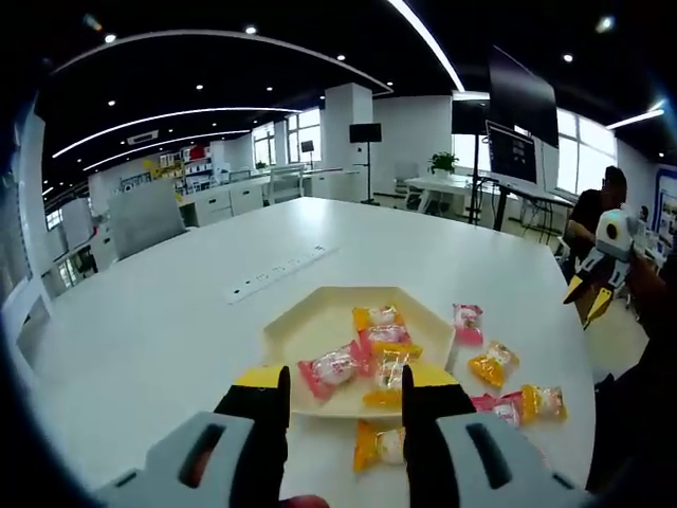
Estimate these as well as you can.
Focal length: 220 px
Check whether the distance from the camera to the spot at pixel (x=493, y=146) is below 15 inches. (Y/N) N
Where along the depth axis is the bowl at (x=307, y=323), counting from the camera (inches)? ~11.1 inches
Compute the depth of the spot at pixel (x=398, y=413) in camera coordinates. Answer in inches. ~5.7 inches
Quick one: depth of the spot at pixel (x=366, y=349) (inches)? ~8.6 inches
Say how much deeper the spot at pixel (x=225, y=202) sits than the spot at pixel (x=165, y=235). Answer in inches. ~42.0 inches
